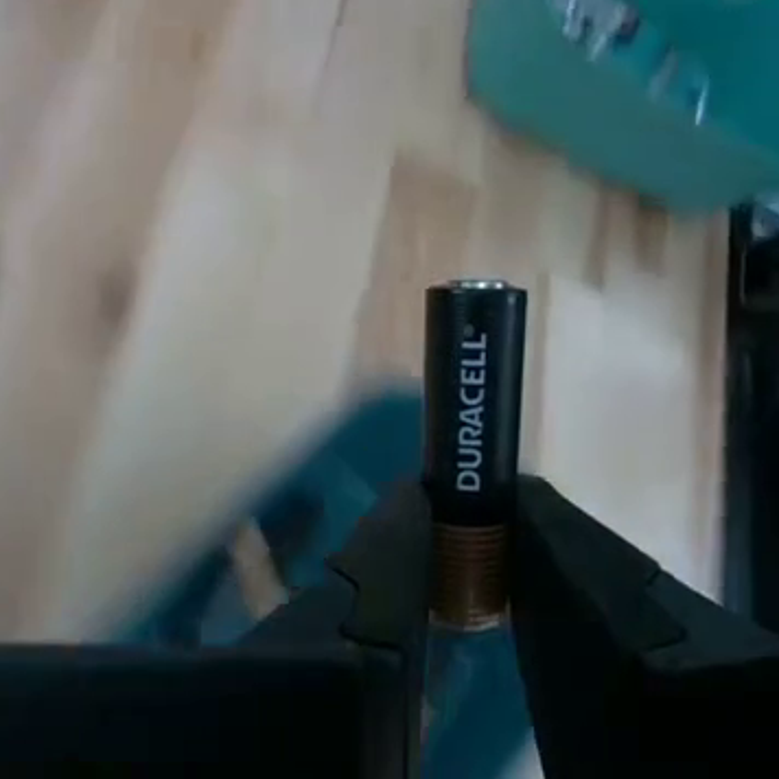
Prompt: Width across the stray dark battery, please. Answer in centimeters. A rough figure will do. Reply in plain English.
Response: The estimated width of the stray dark battery is 1 cm.

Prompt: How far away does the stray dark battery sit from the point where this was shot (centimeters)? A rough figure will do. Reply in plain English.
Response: The stray dark battery lies at roughly 8 cm from the camera.

